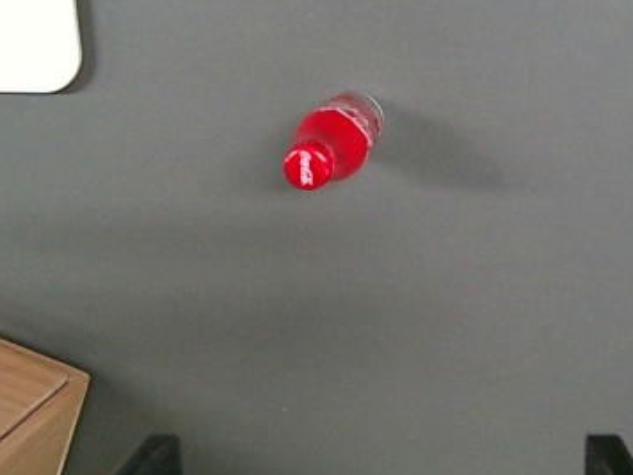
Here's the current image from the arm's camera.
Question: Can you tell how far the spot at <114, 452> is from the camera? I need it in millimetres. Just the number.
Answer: 733

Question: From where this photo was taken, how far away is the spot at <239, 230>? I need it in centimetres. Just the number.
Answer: 63.4

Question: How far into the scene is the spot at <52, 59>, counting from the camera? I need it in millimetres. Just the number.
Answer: 614

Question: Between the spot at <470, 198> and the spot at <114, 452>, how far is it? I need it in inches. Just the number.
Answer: 17.4

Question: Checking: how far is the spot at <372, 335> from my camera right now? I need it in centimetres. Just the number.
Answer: 64.3

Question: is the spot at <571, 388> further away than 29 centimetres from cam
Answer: Yes

